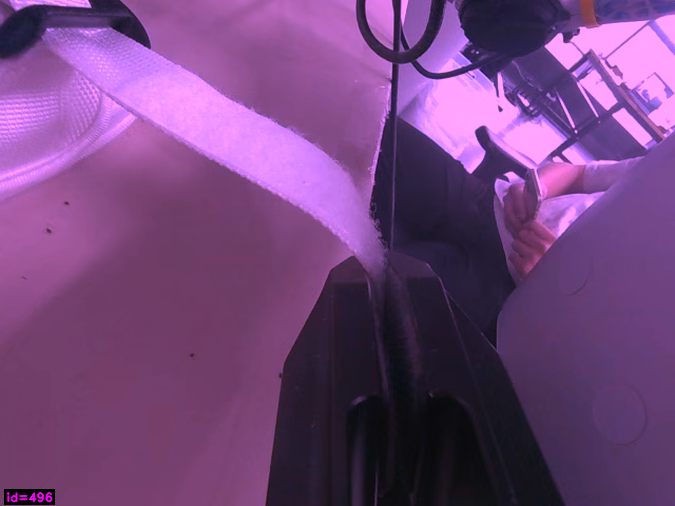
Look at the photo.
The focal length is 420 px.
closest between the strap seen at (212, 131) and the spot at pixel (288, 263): The strap seen at (212, 131).
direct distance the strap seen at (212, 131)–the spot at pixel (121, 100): 0.019 meters.
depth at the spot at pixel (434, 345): 0.063 meters.
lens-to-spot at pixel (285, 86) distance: 0.235 meters.
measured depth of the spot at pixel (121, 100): 0.079 meters.
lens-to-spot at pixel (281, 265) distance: 0.156 meters.
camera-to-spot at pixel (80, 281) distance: 0.112 meters.
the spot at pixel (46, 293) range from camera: 0.106 meters.
